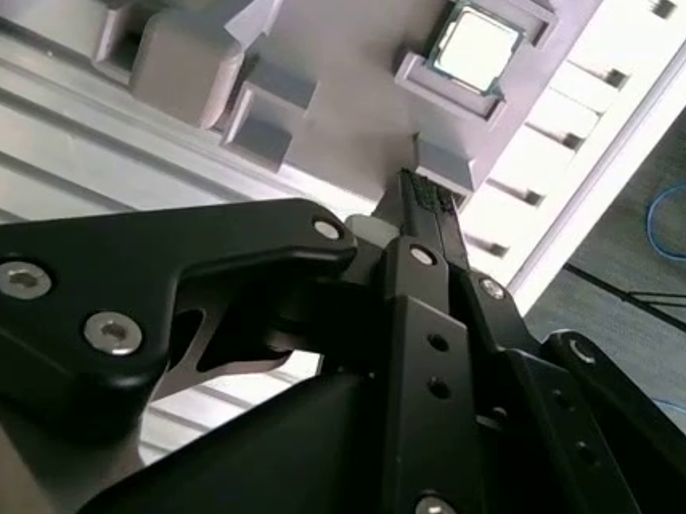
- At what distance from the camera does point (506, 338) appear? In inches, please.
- 4.4 in or so.
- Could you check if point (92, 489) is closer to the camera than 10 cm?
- yes
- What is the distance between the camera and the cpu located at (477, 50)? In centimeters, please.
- That's 30.9 cm.
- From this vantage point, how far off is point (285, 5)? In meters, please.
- Close to 0.319 m.
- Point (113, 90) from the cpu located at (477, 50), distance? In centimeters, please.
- Close to 20.1 cm.
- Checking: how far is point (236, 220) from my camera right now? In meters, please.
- Estimated at 0.105 m.
